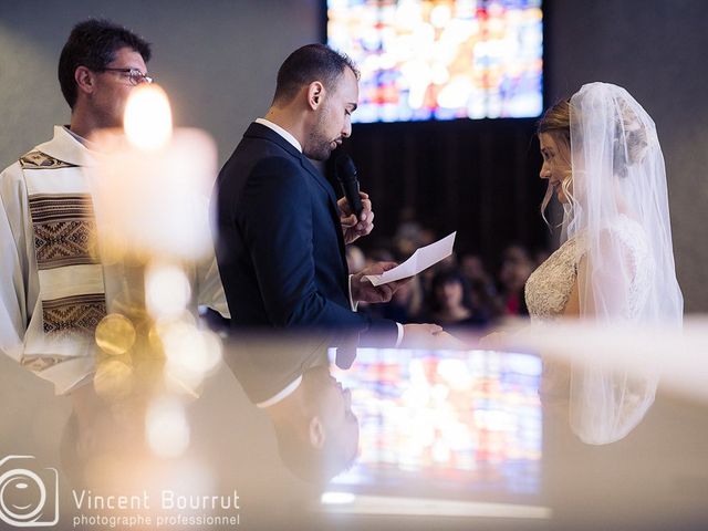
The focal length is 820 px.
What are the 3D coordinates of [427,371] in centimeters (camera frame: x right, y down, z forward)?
(15, 21, 164)

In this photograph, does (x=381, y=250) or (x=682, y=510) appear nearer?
(x=682, y=510)

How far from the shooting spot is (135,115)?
2.12 meters

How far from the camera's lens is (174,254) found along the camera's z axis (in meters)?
1.85

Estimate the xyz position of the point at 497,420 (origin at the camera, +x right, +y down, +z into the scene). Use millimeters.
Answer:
(201, 218, 1142)

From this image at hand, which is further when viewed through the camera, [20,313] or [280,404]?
[20,313]

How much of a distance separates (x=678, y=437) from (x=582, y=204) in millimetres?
1109

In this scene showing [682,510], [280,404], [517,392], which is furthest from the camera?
[517,392]

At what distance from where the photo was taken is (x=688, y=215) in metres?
5.56

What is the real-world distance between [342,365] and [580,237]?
0.99 metres

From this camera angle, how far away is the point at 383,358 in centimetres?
168

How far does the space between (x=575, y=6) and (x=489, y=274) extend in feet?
7.64

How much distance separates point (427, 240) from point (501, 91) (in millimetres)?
1382

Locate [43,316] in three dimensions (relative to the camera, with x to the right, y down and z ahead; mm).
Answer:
(-656, 109, 1724)

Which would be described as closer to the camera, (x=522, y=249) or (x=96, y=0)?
(x=96, y=0)

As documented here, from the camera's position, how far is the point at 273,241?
1.57 meters

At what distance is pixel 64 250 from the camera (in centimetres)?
177

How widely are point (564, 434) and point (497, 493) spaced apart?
0.90 ft

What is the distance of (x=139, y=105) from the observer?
7.17 ft

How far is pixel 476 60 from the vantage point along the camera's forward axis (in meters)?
5.79

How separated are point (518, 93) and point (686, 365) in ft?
13.1

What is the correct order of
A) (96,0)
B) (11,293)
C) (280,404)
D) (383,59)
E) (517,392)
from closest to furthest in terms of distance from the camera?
(280,404), (517,392), (11,293), (96,0), (383,59)

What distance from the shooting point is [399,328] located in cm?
175
